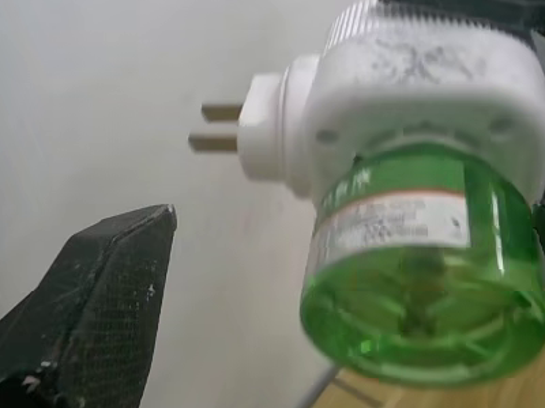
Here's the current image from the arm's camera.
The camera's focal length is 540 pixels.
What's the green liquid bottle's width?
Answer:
approximately 3.8 cm
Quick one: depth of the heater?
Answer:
approximately 8.9 cm
